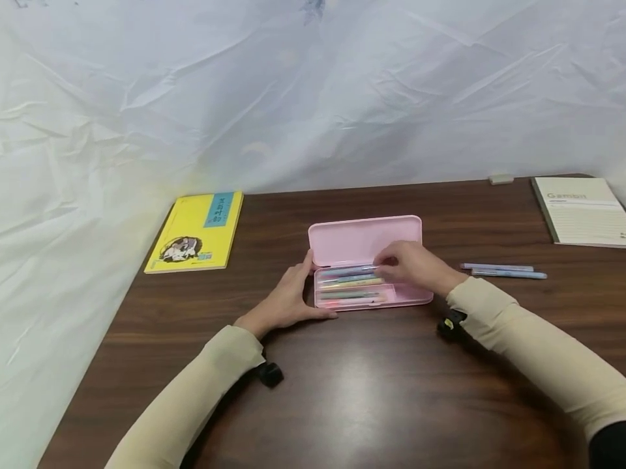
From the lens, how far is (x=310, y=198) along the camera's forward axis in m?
0.751

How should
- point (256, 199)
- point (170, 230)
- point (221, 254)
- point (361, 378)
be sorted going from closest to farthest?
point (361, 378) → point (221, 254) → point (170, 230) → point (256, 199)

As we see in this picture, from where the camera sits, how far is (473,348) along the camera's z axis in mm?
446

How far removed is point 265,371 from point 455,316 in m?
0.281

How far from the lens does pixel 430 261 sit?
1.438 feet

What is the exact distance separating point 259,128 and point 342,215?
26.7 centimetres

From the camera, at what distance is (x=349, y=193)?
2.457 ft

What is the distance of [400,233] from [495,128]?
308 millimetres

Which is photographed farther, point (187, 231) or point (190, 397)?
point (187, 231)

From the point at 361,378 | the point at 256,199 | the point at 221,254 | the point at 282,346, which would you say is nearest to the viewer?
the point at 361,378

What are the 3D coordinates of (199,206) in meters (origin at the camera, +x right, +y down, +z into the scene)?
(-0.269, -0.074, 0.739)

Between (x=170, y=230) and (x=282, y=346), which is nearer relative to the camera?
(x=282, y=346)

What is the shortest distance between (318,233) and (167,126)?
360mm

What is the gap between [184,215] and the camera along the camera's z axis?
0.728 metres

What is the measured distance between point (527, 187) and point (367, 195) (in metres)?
0.358

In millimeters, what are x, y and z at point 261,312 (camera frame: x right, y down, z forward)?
(-79, 135, 475)

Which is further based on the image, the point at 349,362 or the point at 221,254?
the point at 221,254

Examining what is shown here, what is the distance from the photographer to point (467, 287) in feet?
1.264

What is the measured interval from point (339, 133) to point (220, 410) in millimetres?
555

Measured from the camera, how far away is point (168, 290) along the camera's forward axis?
23.70 inches

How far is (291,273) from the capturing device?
0.529 metres

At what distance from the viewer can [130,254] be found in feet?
2.046

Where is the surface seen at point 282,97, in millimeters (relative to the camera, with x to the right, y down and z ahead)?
(-54, -269, 534)
